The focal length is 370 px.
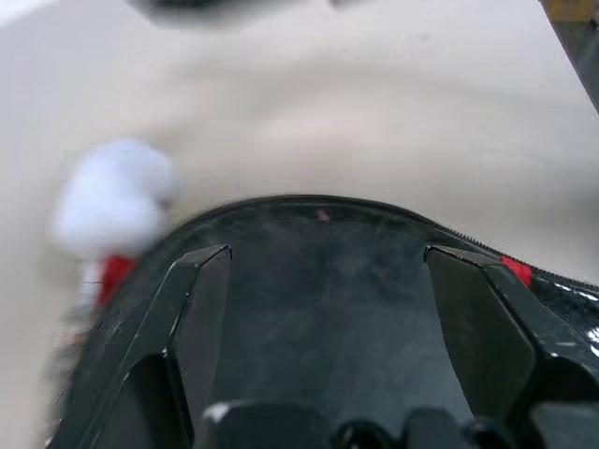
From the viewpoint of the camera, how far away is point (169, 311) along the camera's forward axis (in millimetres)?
65

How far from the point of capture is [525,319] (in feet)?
0.210

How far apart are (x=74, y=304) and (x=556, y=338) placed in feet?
0.601

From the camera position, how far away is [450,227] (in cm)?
20.2

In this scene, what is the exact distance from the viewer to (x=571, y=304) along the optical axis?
0.504 feet

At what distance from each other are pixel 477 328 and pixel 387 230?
11.5cm

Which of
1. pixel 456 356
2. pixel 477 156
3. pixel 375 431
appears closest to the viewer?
pixel 375 431

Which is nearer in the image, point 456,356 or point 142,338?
point 142,338

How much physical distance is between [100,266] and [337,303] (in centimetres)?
11.7

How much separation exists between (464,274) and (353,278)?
0.092 m

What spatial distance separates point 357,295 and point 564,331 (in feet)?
0.352

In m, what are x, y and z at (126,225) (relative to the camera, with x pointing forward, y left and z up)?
(0.184, 0.086, 0.000)

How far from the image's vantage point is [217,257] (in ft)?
0.289

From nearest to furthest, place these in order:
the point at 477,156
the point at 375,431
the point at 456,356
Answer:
1. the point at 375,431
2. the point at 456,356
3. the point at 477,156

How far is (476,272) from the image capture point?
0.077 meters

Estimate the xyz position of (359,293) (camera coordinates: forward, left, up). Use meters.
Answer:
(0.167, -0.027, -0.030)

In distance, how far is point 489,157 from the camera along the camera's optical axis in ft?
0.800

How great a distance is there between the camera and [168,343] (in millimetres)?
59

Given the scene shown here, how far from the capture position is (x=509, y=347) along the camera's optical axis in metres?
0.065

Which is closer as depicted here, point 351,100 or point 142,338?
point 142,338

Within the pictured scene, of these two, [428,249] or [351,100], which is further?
[351,100]

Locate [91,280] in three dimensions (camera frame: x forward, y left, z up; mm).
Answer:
(176, 100, -26)
